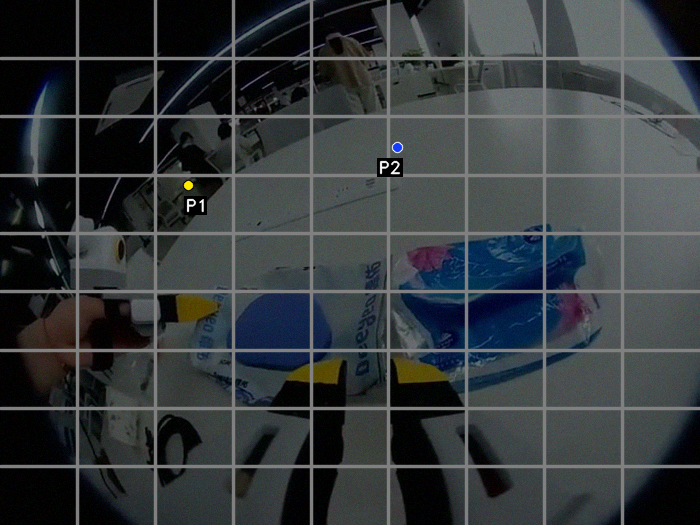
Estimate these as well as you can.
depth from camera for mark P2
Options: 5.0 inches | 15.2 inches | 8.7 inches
15.2 inches

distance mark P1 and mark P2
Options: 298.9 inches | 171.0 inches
171.0 inches

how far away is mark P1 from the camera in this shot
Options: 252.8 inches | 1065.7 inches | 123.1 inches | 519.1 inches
123.1 inches

